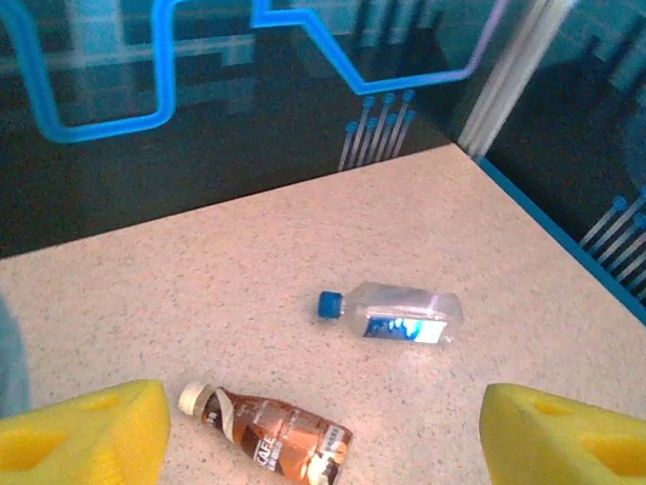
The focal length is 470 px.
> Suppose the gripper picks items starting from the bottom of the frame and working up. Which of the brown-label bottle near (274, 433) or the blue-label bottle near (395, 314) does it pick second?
The blue-label bottle
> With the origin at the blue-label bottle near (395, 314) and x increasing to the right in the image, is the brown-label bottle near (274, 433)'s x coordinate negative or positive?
Negative
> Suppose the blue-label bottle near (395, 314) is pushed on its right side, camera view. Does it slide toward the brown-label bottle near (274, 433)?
Yes
